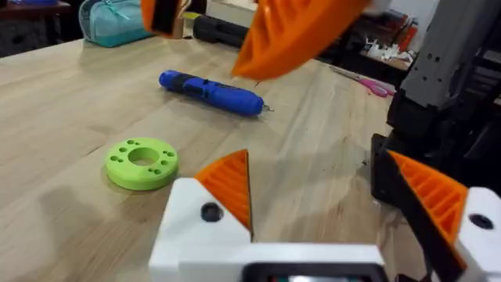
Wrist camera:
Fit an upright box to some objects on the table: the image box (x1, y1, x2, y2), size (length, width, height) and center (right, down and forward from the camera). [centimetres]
1. green plastic ring: [106, 138, 178, 190]; [8.7, 8.0, 2.1]; [-14.1, 3.3, 37.4] cm

